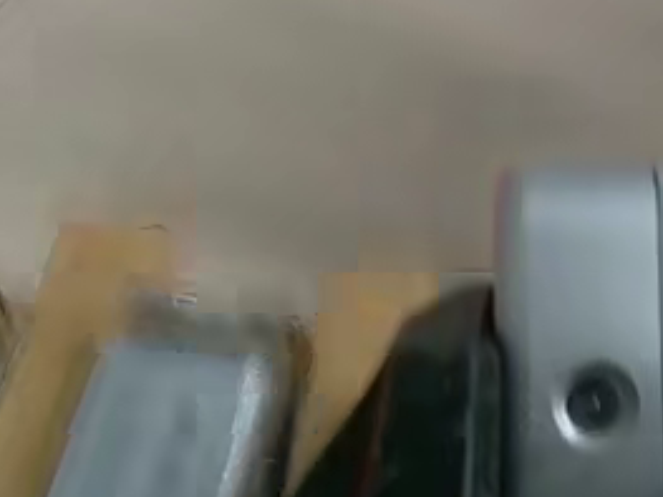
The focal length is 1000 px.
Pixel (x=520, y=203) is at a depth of 3.2 inches.
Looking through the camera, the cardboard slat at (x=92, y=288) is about 6.2 inches away.
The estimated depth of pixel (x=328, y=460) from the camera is 2.9 inches.
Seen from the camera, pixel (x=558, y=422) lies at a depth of 3.0 inches.
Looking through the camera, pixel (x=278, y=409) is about 5.5 inches away.
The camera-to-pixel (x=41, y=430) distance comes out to 5.7 inches.
